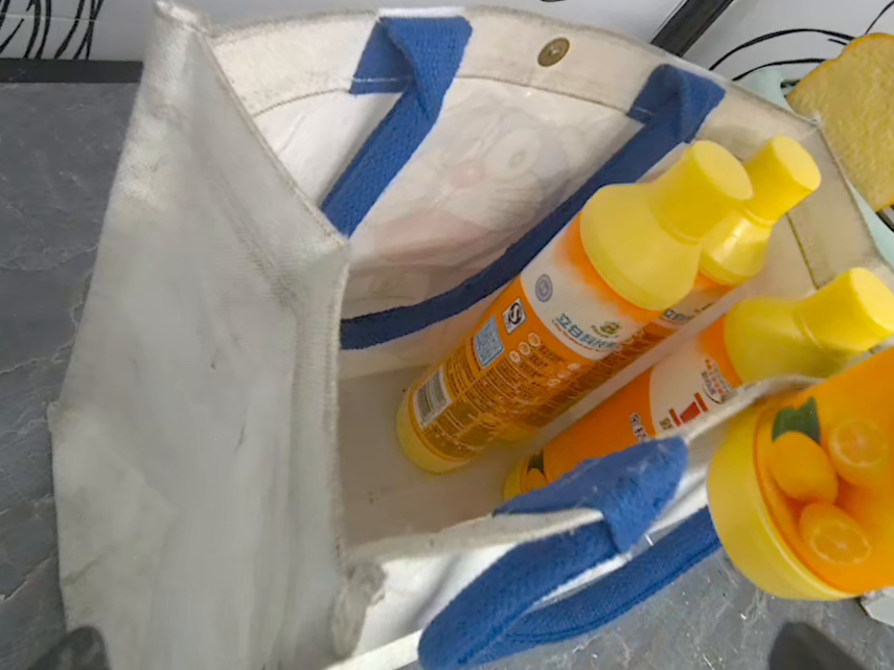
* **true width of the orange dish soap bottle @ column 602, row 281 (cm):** 5.1
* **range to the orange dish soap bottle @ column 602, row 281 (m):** 0.286
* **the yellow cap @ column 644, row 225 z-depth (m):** 0.277
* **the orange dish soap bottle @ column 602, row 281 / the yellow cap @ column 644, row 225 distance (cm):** 2.7
